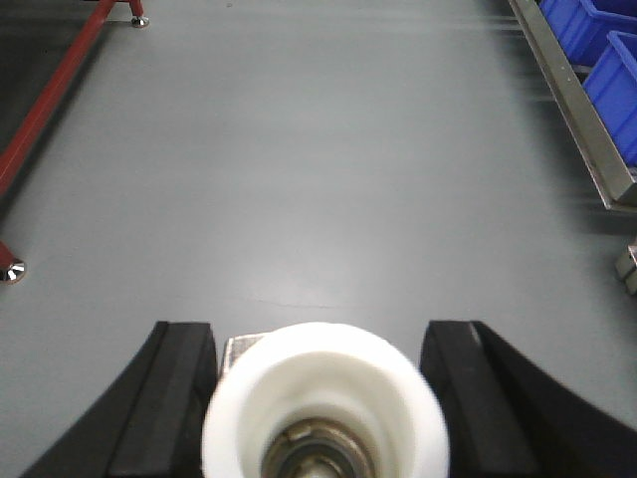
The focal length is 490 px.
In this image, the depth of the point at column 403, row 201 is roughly 1541 millimeters.
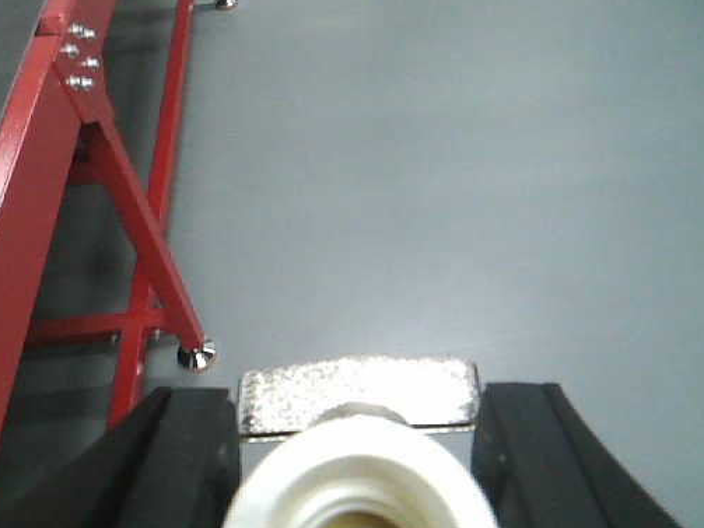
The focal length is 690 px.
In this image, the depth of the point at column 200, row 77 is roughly 1879 millimeters.
